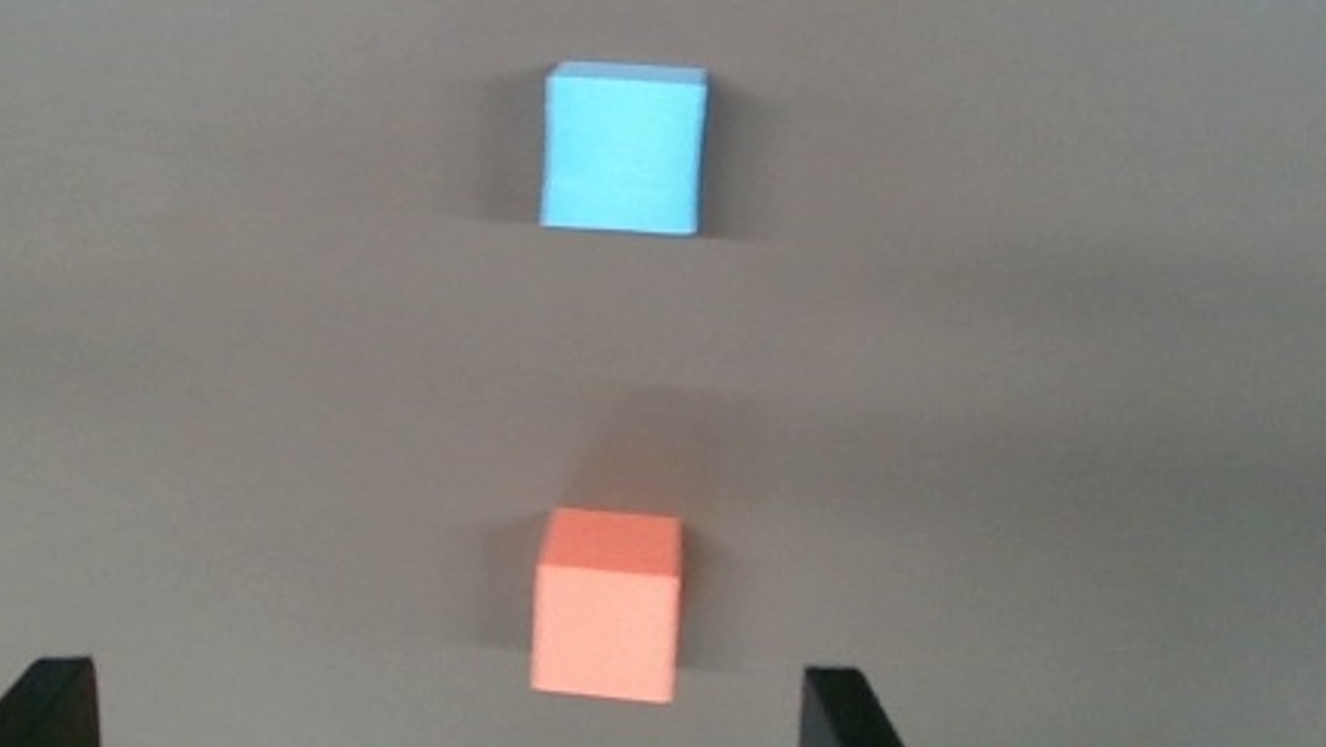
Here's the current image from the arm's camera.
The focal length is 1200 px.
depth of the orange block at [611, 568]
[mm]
about 532 mm
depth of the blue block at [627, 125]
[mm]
about 472 mm
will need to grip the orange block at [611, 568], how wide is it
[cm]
about 6.1 cm
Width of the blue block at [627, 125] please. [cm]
about 6.1 cm
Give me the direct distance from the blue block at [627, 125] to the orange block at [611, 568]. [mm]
about 199 mm
